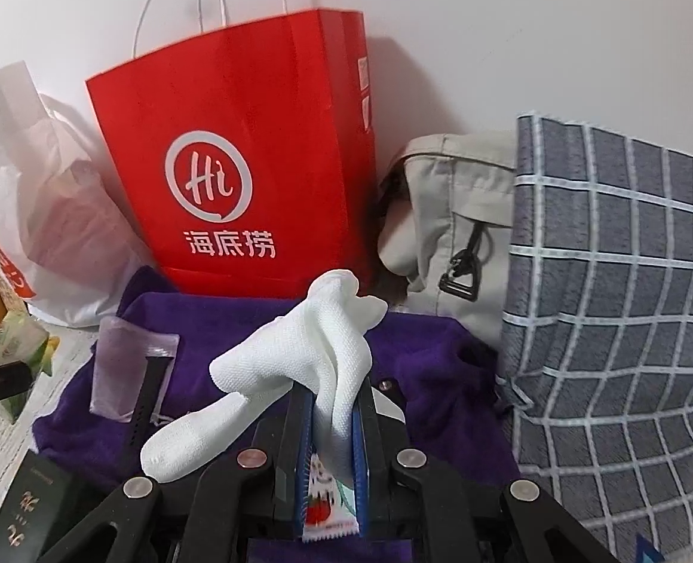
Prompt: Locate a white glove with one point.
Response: (300, 370)

